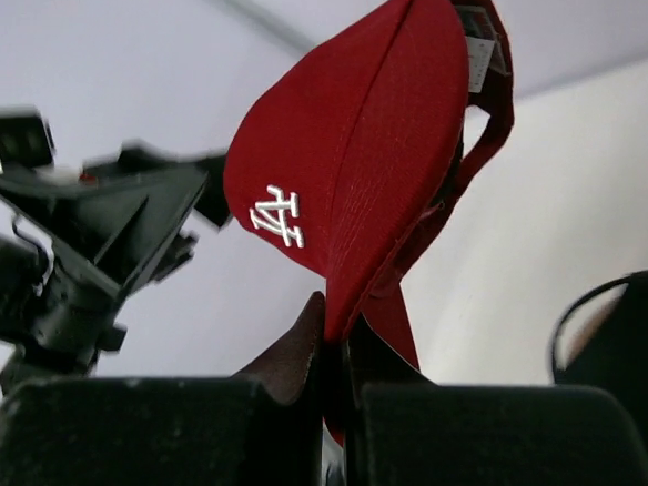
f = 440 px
the spot at [243, 341] distance from viewpoint (inches):
36
the spot at [445, 147] distance from lens (inches):
4
camera depth of the spot at [568, 34] (inches):
23
the spot at [132, 91] / the spot at [360, 241] distance (inches):
33
z offset the spot at [132, 91] from the spot at [360, 241] (inches):
28
the spot at [39, 436] to the spot at [568, 34] straight line (inches):
29
depth at the spot at [181, 272] (inches):
34
